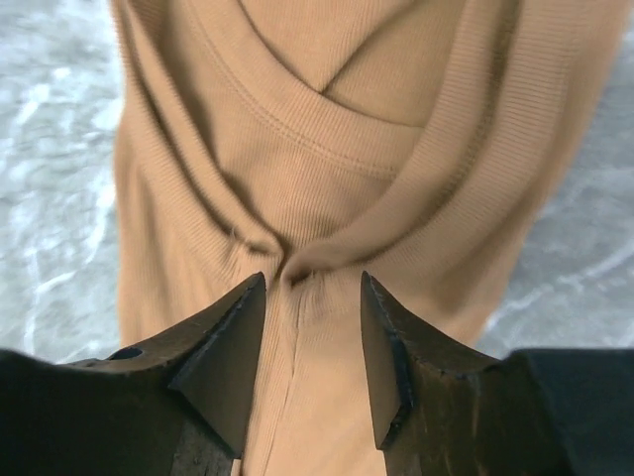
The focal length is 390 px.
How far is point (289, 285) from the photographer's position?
0.186 m

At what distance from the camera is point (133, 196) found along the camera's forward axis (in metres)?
0.187

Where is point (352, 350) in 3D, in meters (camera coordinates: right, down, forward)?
(0.014, 0.058, 0.199)

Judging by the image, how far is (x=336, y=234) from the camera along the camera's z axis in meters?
0.176

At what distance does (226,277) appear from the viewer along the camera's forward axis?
0.185m

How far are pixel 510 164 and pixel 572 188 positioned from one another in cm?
3.3

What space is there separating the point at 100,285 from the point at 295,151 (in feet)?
0.448

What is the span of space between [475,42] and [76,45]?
17.6 cm

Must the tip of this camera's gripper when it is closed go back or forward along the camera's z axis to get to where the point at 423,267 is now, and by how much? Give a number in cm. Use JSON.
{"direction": "forward", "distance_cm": 2.3}

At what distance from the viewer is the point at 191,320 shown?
0.321 ft

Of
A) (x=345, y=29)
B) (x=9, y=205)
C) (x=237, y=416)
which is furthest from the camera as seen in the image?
(x=9, y=205)

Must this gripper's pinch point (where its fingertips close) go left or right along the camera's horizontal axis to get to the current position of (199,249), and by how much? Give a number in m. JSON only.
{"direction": "left", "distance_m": 0.054}

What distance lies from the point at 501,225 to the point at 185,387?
0.142m

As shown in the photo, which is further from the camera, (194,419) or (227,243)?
(227,243)

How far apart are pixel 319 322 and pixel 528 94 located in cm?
13.2

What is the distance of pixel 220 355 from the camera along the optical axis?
0.288 ft

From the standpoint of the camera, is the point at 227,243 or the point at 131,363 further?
the point at 227,243

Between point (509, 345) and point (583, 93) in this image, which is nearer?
point (583, 93)

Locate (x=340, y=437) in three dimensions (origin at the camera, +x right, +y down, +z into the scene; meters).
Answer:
(0.009, 0.115, 0.221)

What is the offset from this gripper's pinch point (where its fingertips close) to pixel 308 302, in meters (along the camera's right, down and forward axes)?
(-0.002, 0.013, 0.036)

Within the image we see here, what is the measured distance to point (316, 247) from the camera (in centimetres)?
17.7

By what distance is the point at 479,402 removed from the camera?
0.137 ft

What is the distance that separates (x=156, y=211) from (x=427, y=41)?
0.145 metres

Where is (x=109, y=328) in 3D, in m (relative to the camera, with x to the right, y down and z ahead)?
(-0.125, 0.054, 0.225)

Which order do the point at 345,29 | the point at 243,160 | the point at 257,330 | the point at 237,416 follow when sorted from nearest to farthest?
1. the point at 237,416
2. the point at 257,330
3. the point at 345,29
4. the point at 243,160

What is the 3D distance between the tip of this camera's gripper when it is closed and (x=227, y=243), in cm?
5.5

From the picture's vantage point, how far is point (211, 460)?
83 millimetres
